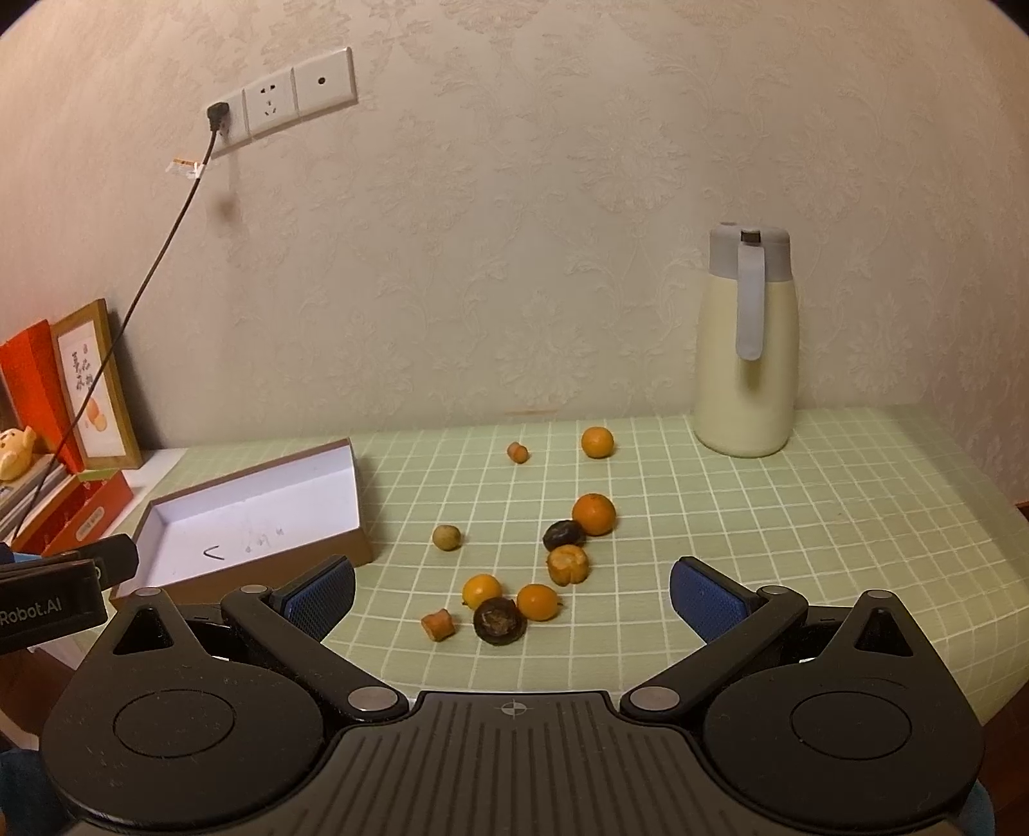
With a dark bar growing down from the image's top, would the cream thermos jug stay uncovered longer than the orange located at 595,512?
no
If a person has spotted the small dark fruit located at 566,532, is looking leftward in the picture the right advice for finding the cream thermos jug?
no
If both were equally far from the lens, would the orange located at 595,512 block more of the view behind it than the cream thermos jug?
no
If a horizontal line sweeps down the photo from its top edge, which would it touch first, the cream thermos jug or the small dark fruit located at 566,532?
the cream thermos jug
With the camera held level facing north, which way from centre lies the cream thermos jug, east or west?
east
